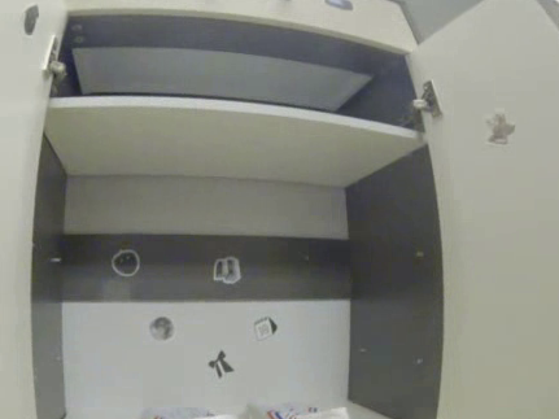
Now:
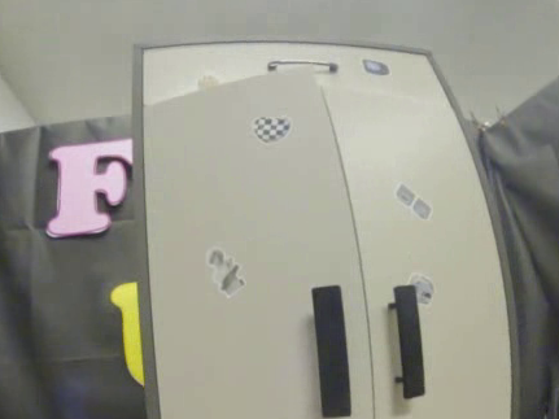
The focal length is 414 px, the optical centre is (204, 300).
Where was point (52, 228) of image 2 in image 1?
out of view
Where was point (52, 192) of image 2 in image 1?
out of view
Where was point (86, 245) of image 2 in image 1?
out of view
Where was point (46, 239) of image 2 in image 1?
out of view
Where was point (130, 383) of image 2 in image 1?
hidden
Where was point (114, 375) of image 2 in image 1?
out of view
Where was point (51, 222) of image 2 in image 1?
out of view
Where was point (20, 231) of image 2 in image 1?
out of view
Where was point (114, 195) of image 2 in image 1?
hidden
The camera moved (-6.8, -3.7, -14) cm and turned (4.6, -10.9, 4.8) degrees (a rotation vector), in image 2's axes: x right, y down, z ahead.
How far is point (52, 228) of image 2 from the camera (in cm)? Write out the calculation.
Match in image 1: out of view, so can't triangulate
Depth by eye ~ 122.7 cm
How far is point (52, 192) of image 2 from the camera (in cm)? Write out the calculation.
Match in image 1: out of view, so can't triangulate
Depth by eye ~ 124.7 cm
